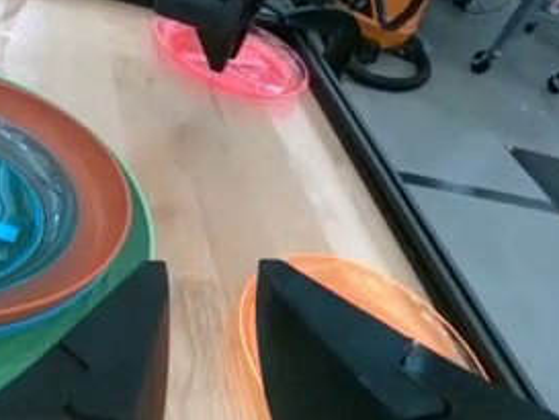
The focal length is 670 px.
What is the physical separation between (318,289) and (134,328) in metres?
0.030

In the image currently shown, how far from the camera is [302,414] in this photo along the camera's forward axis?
3.38 inches

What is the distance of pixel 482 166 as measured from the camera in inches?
111.26

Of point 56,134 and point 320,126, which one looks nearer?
point 56,134

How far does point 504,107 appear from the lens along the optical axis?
11.213 ft

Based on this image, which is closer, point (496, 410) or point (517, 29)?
point (496, 410)

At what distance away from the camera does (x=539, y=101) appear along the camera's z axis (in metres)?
3.675

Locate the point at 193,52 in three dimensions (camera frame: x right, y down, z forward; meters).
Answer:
(-0.082, -0.149, 0.613)

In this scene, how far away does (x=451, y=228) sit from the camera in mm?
2381

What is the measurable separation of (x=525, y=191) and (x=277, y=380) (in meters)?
2.873

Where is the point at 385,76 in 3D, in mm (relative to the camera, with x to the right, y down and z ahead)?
(456, -597, 3067)

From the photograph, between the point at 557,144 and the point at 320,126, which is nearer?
the point at 320,126

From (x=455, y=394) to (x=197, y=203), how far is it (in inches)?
15.28

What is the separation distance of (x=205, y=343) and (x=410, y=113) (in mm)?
2707

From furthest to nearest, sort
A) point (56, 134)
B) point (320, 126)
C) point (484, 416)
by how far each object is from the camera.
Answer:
1. point (320, 126)
2. point (56, 134)
3. point (484, 416)

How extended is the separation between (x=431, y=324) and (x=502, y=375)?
48mm

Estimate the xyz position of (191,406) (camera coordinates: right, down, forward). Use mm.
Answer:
(-44, 96, 328)

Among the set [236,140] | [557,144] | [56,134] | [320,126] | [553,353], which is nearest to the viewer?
[56,134]

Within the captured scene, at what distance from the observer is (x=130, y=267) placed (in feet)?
1.050

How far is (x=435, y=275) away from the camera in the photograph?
48.8cm

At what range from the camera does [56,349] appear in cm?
7.0

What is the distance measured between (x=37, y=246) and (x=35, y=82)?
0.215m

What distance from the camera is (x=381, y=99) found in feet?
9.717
